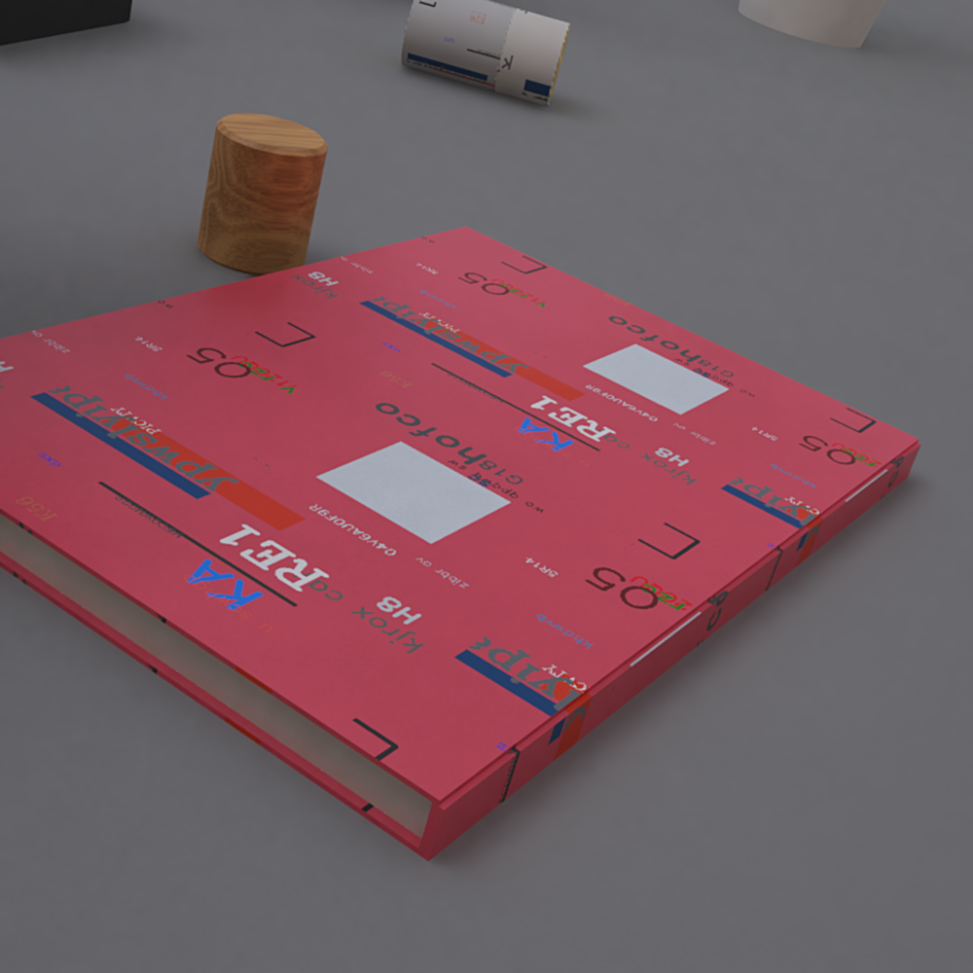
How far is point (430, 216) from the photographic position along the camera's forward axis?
46.1 cm

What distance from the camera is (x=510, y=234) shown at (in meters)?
0.46

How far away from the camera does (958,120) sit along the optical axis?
2.669 ft

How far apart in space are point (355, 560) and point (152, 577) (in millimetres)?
36

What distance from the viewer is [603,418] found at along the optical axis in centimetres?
33.6

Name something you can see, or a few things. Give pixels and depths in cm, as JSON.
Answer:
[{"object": "cylinder", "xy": [261, 194], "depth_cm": 37.5}]

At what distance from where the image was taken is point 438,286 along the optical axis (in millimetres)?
381

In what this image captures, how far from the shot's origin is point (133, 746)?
0.22 m

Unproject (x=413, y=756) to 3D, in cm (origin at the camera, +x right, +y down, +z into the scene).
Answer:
(-1.0, 3.8, 21.7)

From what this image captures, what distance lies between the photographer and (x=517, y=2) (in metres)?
0.80

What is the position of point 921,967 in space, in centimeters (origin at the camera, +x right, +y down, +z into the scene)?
(6.3, 6.9, 22.1)

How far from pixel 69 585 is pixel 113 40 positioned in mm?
352

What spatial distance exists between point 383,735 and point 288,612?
31 mm

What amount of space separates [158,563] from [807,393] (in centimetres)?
19.2

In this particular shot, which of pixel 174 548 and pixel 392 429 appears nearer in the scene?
pixel 174 548

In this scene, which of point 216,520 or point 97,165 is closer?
point 216,520

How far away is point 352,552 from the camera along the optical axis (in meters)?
0.26

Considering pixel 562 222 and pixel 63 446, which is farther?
pixel 562 222
